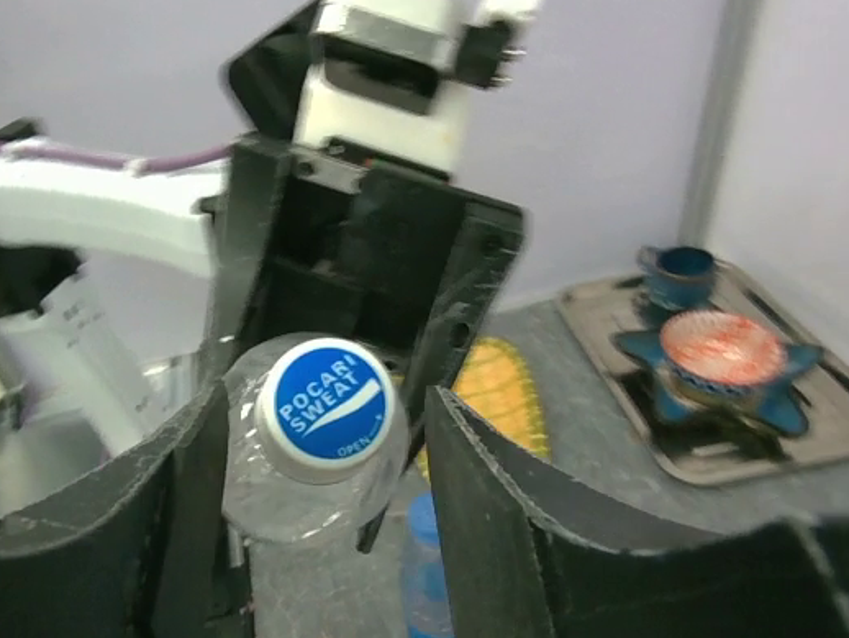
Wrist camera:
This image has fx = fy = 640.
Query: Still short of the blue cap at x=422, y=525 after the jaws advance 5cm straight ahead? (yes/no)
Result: yes
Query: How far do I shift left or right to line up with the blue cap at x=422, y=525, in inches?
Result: right by 2.3in
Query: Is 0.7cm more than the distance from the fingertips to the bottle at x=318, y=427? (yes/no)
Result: no
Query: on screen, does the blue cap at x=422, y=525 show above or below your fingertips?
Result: below
